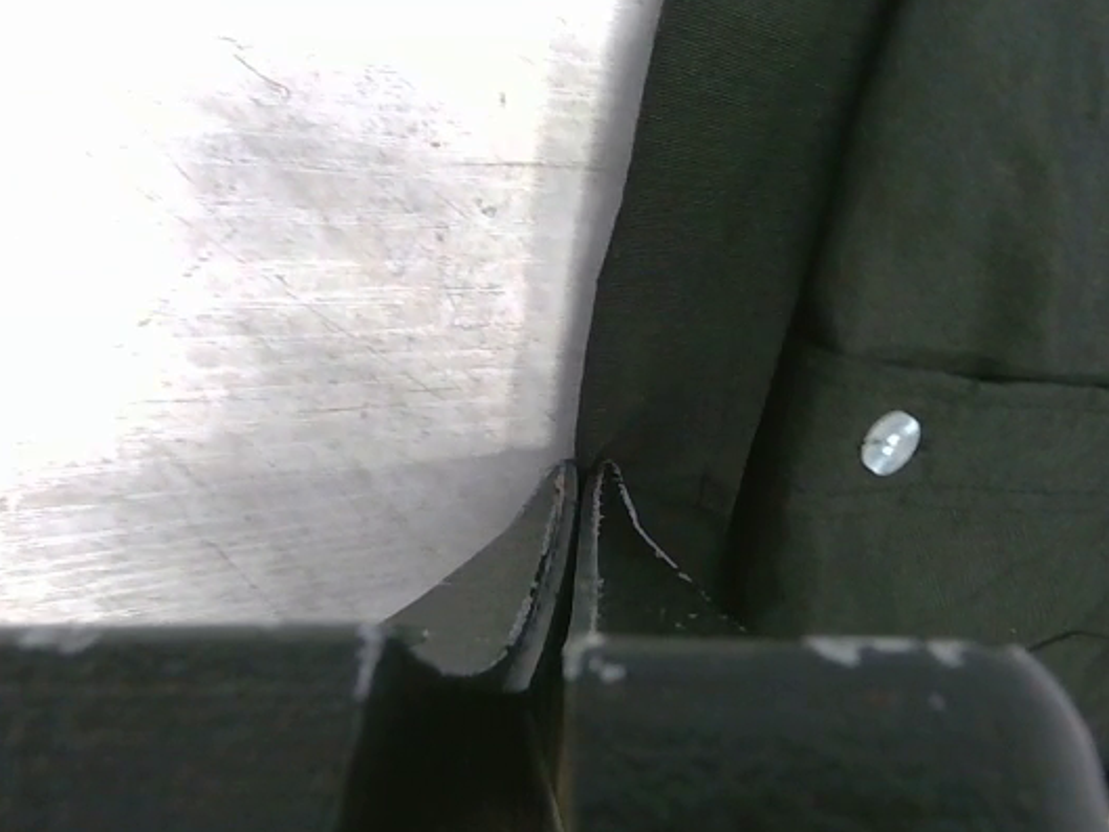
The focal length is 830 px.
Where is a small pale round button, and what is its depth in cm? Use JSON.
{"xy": [896, 436], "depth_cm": 14.4}
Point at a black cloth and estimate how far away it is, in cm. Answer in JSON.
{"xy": [961, 177], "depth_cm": 13.3}
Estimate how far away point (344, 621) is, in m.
0.14
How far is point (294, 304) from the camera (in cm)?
12.3
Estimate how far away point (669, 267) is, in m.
0.13
